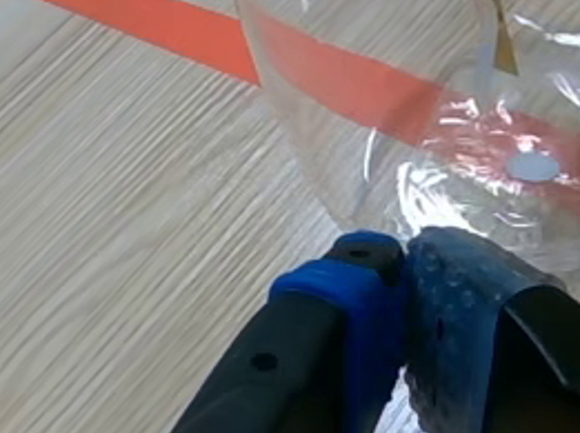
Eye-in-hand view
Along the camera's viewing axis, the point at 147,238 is 23.3 centimeters out.
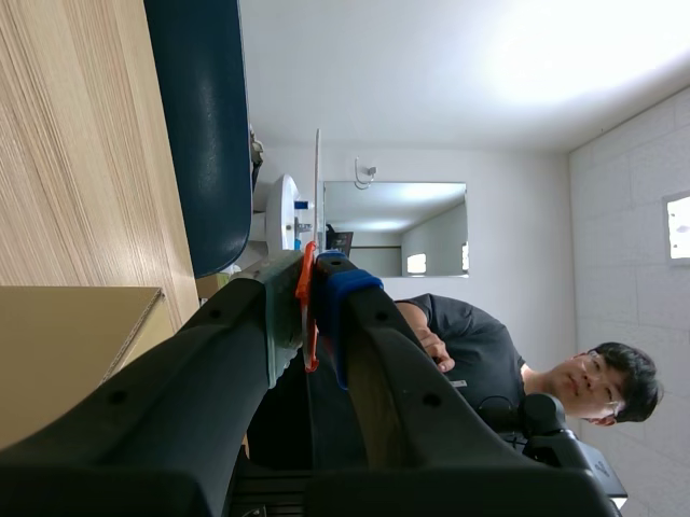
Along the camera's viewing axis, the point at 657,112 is 203.8 centimeters out.
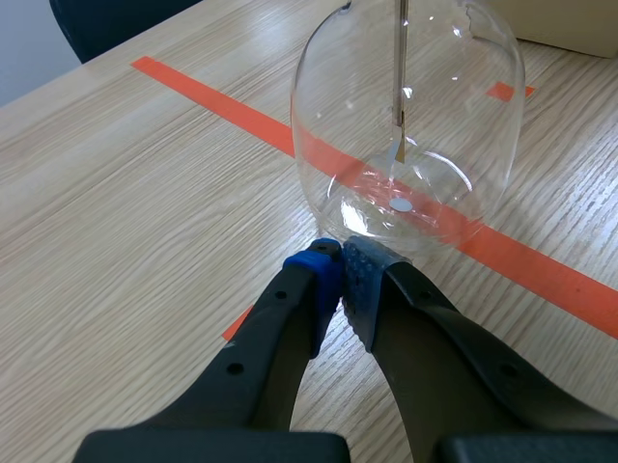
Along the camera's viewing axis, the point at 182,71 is 34.2 centimeters out.
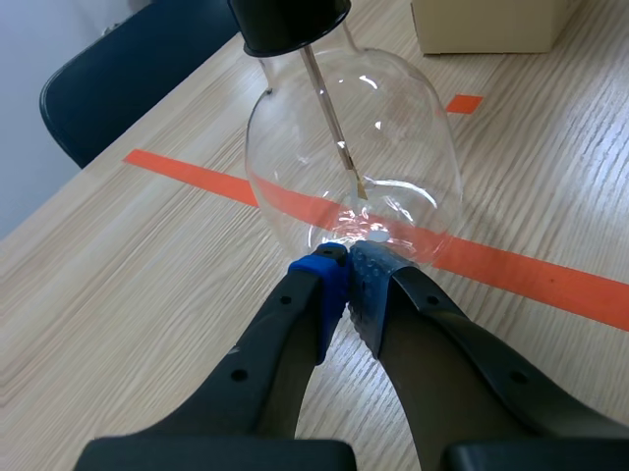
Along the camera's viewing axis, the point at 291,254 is 22.1 centimeters out.
